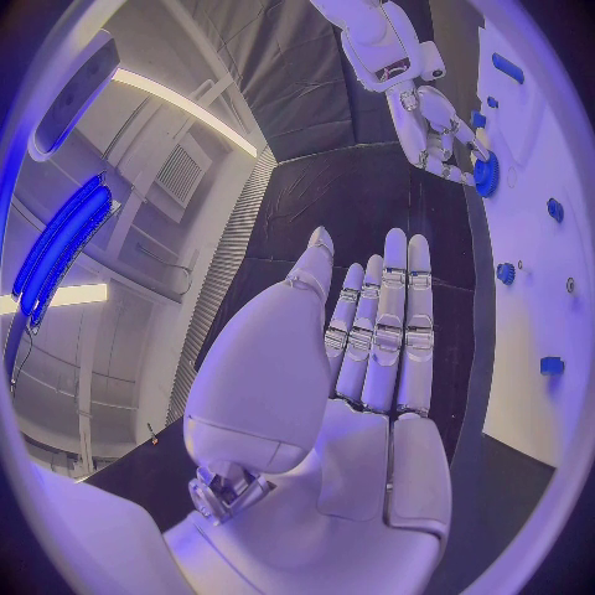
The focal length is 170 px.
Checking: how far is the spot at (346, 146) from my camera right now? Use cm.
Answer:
110.3
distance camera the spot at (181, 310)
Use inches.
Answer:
60.3
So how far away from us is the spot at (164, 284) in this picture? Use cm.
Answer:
166.9
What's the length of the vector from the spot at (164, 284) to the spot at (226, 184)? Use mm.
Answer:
1299
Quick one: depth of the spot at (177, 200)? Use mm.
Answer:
1683
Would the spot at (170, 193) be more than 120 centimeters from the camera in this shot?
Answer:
Yes
